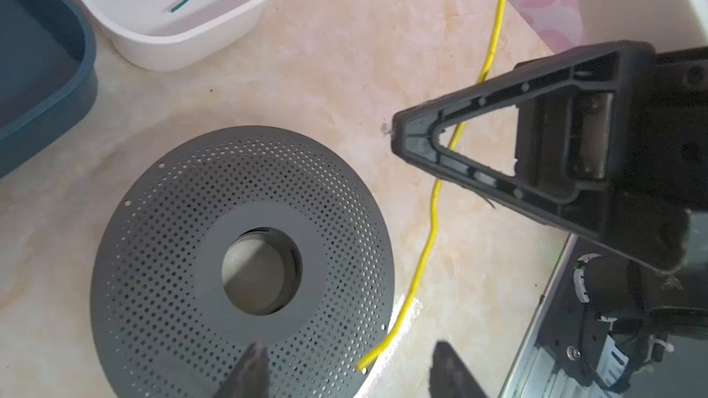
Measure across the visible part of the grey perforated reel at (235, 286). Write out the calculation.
Actual size: about 19.6 cm
Opposite edges: (93, 272), (392, 303)
Size in the image = sqrt((392 - 93)^2 + (303 - 272)^2) = 301 px
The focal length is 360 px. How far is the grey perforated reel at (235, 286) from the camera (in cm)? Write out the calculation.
Depth = focal length * actual size / size in the image = 360 * 19.6 / 301 = 23.4 cm
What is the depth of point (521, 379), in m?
0.364
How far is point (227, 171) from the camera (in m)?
0.258
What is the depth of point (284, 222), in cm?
26.2
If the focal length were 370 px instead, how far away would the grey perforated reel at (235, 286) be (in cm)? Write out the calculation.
Depth = focal length * actual size / size in the image = 370 * 19.6 / 301 = 24.1 cm
